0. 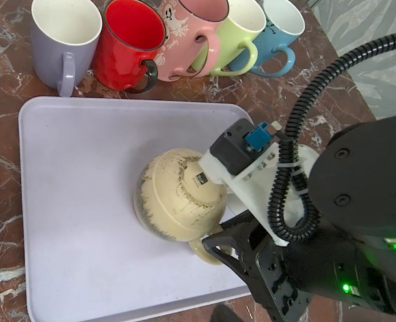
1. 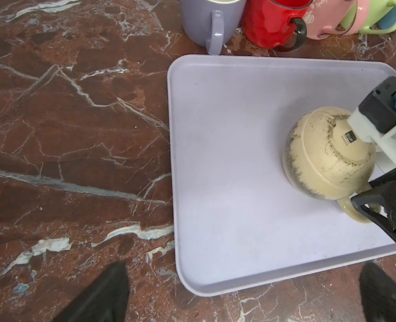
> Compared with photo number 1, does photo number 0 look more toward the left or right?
Right.
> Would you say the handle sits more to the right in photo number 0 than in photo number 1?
No.
